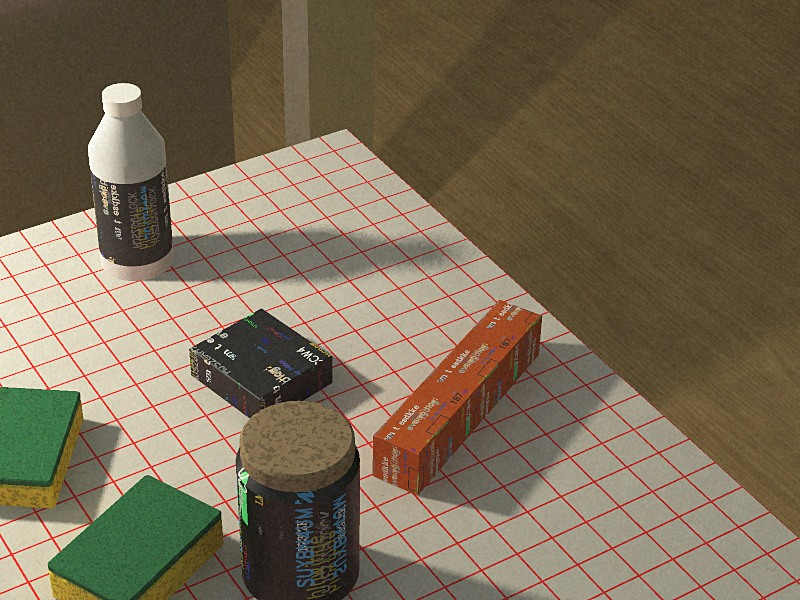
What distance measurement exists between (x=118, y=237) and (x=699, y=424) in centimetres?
149.6

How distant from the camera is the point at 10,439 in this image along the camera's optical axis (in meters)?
1.20

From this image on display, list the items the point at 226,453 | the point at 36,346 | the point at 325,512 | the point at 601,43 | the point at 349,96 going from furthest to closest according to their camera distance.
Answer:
the point at 601,43 → the point at 349,96 → the point at 36,346 → the point at 226,453 → the point at 325,512

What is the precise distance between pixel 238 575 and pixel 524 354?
0.969ft

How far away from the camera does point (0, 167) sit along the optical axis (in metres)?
1.72

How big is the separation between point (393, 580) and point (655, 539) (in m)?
0.19

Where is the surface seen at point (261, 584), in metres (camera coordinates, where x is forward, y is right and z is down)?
(1.100, -0.090, 0.185)

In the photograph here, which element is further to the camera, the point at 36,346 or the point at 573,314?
the point at 573,314

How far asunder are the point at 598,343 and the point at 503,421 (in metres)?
1.58

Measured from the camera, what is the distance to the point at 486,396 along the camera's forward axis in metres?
1.25

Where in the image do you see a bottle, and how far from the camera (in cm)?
(130, 189), 133.9 cm

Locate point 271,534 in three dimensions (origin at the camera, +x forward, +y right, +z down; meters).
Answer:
(1.066, -0.081, 0.148)

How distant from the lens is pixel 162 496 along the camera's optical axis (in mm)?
1151

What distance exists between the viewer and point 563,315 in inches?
113.43

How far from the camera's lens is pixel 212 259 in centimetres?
142.0

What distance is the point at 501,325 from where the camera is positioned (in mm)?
1291

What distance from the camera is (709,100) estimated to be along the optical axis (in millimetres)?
3449

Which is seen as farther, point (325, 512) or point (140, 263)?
point (140, 263)
